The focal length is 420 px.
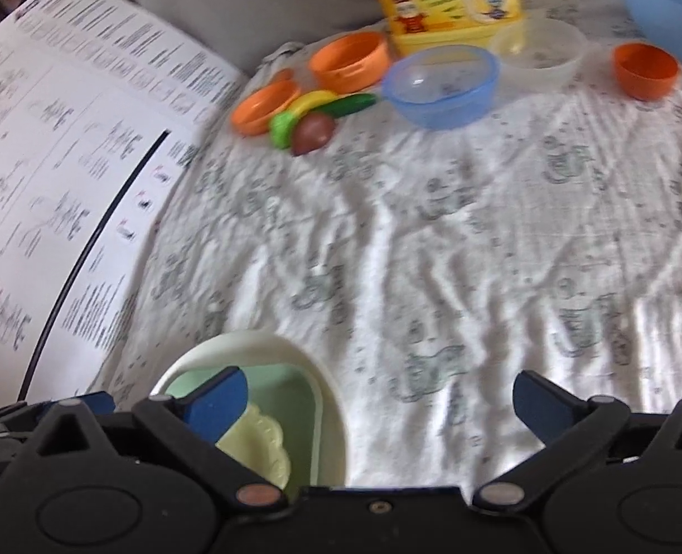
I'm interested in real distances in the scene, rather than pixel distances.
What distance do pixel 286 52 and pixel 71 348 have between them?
50.7 centimetres

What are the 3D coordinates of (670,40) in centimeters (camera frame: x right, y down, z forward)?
(31.2, -23.2, 25.4)

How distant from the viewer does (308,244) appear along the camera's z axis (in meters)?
0.336

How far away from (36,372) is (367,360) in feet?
1.291

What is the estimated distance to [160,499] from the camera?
0.052 meters

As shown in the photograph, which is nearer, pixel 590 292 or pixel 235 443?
pixel 590 292

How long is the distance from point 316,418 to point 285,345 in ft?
0.188

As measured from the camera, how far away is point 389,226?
1.011 feet

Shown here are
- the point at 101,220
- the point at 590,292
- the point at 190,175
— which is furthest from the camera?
the point at 190,175

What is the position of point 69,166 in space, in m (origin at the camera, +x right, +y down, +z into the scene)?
(-0.368, -0.144, 0.456)

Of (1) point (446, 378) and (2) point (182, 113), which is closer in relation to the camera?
(1) point (446, 378)

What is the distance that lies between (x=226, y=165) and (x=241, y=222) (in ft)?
0.361

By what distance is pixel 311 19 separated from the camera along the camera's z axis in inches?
21.74

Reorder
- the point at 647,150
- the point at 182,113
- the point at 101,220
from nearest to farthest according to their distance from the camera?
the point at 647,150, the point at 101,220, the point at 182,113

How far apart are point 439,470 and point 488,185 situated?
20.4 cm

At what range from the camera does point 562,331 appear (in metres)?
0.213

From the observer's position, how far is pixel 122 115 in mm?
513

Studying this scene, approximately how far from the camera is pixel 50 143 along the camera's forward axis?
44.8cm

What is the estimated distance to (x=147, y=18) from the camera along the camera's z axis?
1.919 feet

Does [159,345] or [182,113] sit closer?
[159,345]

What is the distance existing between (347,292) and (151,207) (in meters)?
0.343

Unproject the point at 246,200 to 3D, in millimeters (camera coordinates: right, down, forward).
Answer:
(-95, -75, 402)

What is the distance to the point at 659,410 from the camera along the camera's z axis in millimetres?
164
